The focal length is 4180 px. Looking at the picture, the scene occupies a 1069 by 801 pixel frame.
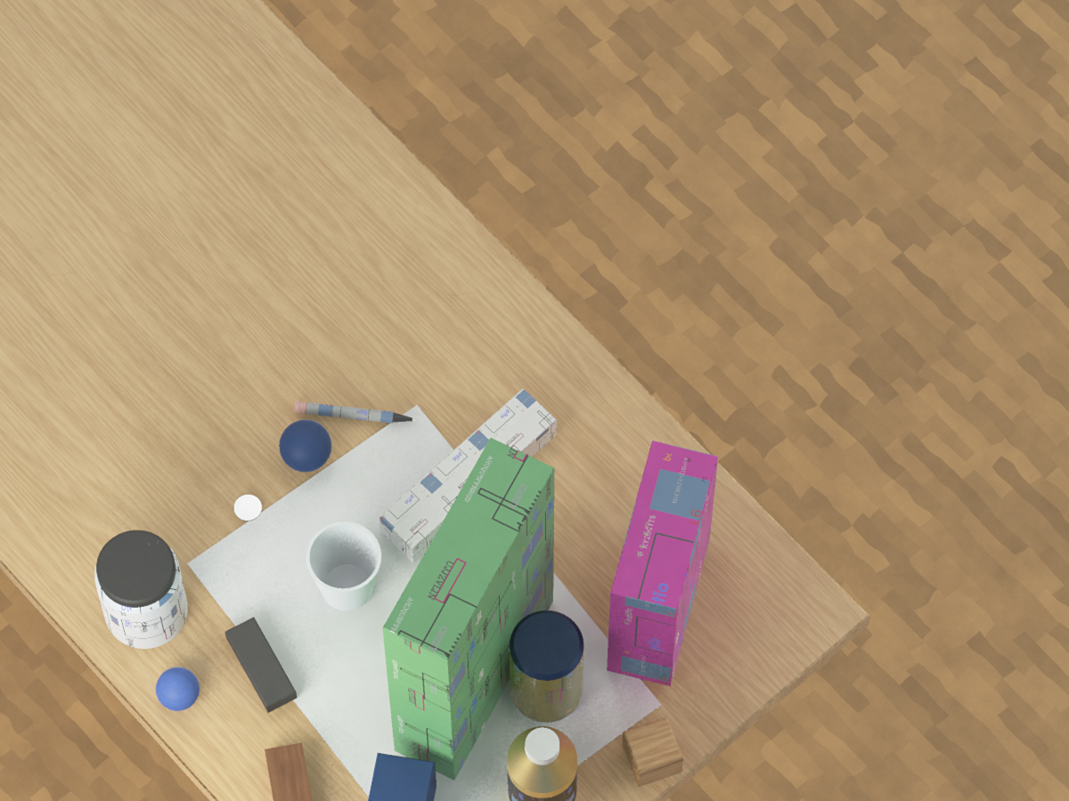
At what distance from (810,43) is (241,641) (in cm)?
128.7

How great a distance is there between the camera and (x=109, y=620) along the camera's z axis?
149.15 inches

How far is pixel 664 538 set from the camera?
11.971ft

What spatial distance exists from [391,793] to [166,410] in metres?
0.461

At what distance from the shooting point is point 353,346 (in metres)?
3.943

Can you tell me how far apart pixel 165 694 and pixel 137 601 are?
10.3 centimetres

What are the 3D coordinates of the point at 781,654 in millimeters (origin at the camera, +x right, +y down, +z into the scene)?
(226, 232, 3820)

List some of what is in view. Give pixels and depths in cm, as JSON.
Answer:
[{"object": "ball", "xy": [305, 446], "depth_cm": 385.0}]

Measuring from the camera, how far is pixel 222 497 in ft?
12.734

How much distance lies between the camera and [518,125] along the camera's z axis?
472.4 centimetres

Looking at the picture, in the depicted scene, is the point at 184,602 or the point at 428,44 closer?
the point at 184,602

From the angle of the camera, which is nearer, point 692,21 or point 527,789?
point 527,789

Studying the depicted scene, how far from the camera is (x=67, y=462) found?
3896 millimetres

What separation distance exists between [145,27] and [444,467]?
0.567 metres

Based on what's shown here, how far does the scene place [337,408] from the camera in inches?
153.71

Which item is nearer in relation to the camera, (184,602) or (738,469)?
(184,602)

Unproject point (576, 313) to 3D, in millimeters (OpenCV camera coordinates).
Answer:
(47, -96, 4631)

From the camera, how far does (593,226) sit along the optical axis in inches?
184.01
